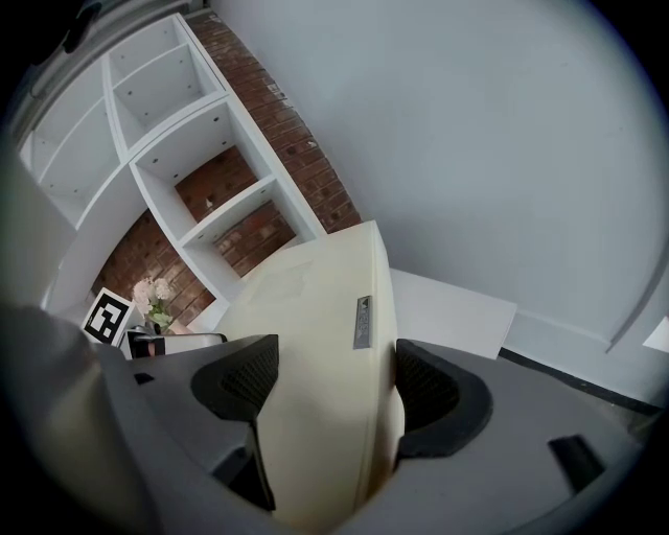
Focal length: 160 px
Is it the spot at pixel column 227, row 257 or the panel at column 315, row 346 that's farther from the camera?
spot at pixel column 227, row 257
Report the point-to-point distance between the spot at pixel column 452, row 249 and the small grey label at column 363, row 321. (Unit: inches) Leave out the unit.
21.5
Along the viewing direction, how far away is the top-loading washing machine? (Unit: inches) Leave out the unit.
Can't see any top-loading washing machine.
